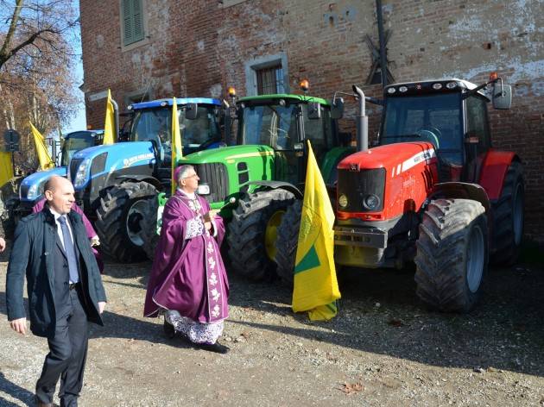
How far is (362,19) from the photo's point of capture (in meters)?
10.0

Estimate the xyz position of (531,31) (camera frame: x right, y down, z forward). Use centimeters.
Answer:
(394, -262, 812)

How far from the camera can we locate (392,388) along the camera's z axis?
3.88m

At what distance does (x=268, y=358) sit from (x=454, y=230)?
81.5 inches

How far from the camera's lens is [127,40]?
15.3 metres

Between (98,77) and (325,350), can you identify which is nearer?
(325,350)

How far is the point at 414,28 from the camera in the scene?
30.6 ft

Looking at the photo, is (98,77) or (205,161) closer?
(205,161)

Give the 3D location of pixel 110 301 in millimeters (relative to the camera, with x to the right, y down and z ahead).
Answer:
(-1872, 1139, 6207)

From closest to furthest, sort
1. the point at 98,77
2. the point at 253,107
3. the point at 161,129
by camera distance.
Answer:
the point at 253,107 < the point at 161,129 < the point at 98,77

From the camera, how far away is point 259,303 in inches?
233

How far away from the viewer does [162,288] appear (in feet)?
15.3

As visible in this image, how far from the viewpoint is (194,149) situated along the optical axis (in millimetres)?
8742

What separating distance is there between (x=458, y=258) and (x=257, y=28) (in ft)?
27.7

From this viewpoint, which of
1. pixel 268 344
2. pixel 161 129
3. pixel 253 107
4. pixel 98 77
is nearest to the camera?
pixel 268 344

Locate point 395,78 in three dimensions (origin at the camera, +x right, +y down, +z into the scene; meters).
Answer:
(2.24, -2.26, 9.66)

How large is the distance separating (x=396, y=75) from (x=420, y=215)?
4.63 m

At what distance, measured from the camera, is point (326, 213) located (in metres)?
5.29

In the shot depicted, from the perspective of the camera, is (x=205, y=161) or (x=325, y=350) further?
(x=205, y=161)

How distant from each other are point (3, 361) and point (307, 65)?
8175 mm

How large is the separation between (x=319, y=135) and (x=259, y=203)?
1839mm

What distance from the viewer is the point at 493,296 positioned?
596 centimetres

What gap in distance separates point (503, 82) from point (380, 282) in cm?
414
